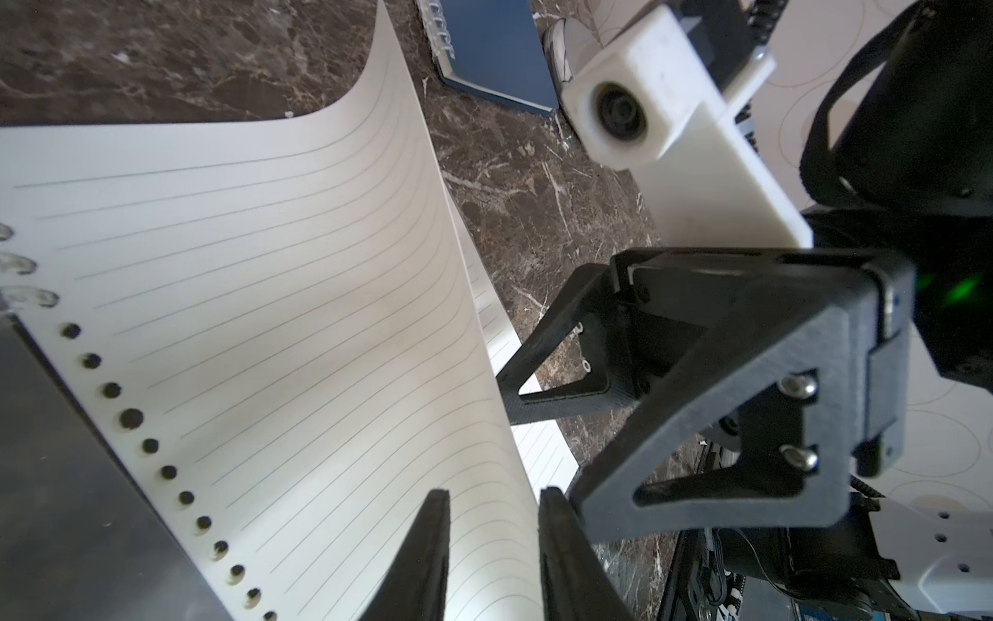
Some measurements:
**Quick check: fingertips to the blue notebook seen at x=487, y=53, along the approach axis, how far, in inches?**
10.8 in

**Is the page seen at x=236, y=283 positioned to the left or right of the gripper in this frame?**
left

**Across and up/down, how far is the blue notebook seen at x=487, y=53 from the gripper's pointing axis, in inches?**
left 0.1 in / up 5.3 in

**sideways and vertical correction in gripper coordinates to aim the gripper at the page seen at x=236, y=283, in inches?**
left 4.0 in / up 1.4 in

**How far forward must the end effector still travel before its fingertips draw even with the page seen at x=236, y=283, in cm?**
6.4 cm

